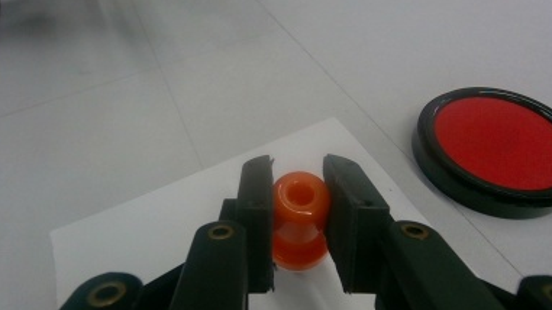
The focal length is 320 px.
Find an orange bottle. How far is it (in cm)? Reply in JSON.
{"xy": [302, 197], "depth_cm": 9.0}
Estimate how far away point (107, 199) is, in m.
0.15
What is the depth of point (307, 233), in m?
0.09
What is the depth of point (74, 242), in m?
0.14
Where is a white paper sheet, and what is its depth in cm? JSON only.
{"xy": [134, 239], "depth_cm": 13.6}
